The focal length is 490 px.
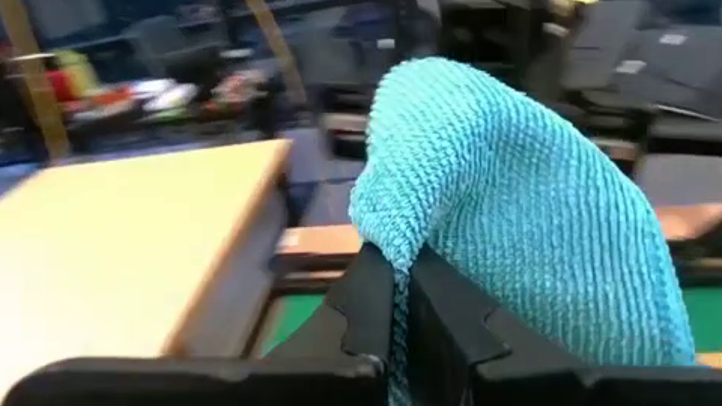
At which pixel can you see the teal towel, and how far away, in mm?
(513, 223), 114 mm

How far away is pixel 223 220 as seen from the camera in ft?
2.95

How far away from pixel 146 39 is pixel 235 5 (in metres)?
0.71

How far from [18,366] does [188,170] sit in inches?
22.48

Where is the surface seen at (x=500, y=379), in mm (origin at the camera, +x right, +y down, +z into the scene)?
(15, 19, 54)

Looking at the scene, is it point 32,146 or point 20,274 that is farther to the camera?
point 32,146

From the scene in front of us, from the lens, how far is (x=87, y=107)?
2140 mm

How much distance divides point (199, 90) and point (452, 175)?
7.002 feet

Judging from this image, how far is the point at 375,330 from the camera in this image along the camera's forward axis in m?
0.07

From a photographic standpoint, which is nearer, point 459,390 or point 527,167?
point 459,390

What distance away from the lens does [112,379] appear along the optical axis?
0.115 feet

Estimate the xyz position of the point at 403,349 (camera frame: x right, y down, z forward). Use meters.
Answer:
(0.008, 0.028, 0.094)

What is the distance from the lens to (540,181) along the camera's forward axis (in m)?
0.11

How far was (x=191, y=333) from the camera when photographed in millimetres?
687

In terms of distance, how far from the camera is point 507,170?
0.11 meters

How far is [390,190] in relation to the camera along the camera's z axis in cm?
10.3

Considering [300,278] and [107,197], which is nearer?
[300,278]

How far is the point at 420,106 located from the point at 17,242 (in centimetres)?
113.1
